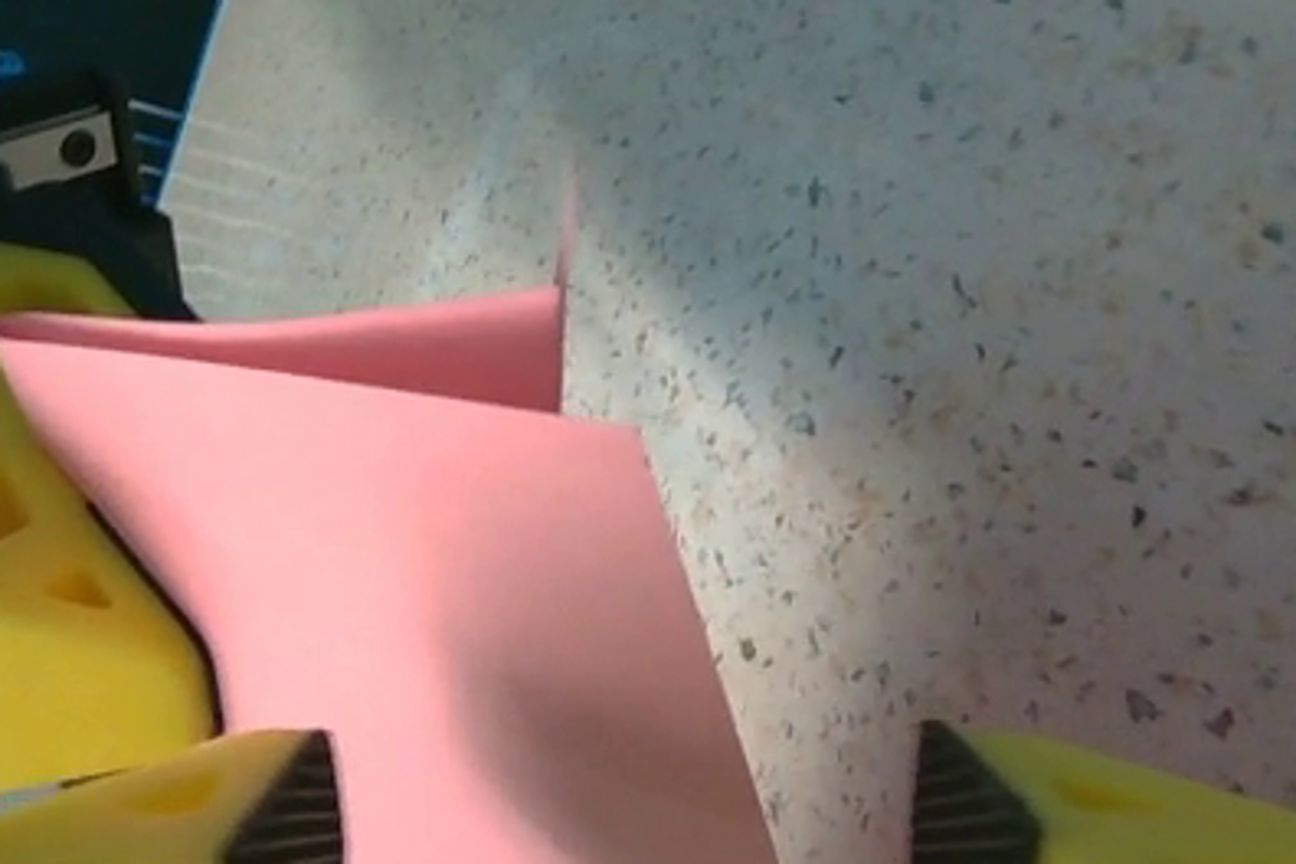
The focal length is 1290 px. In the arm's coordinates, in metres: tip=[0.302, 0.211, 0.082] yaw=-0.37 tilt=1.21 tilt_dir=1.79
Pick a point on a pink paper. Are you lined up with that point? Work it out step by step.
Pink paper: pixel (427, 574)
Going straight down, the gripper lands at: (648, 794)
Offset right in the image: about -0.008 m
Offset up in the image: about 0.016 m
Image right, in the arm's axes = (cos(yaw), sin(yaw)) = (cos(-0.37), sin(-0.37)) = (0.932, -0.362)
Image up, in the arm's axes = (-sin(yaw), cos(yaw)) = (0.362, 0.932)
Move = offset right * image right + offset up * image up = -0.008 * (0.932, -0.362) + 0.016 * (0.362, 0.932) = (-0.002, 0.018) m
Target = tip + move = (0.302, 0.211) + (-0.002, 0.018) = (0.300, 0.229) m
Length of the move = sqrt((-0.002)^2 + 0.018^2) = 0.018 m
Lined up (within 0.02 m)? 0.018 < 0.02, so yes
